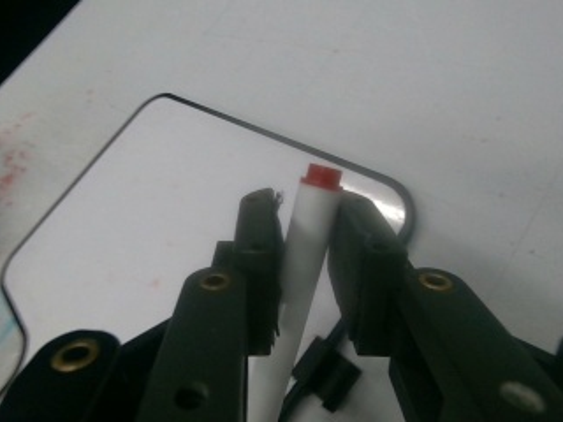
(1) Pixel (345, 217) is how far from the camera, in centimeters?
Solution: 8.8 cm.
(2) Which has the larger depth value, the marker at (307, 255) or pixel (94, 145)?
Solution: I'd go with pixel (94, 145).
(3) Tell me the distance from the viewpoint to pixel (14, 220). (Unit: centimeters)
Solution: Roughly 26.3 cm from the viewpoint.
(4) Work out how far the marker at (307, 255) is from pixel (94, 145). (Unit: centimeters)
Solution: About 23.2 cm, straight-line.
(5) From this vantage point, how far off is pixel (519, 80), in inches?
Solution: Roughly 6.1 in from the viewpoint.
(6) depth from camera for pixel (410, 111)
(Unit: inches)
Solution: Pixel (410, 111) sits about 6.7 in away.
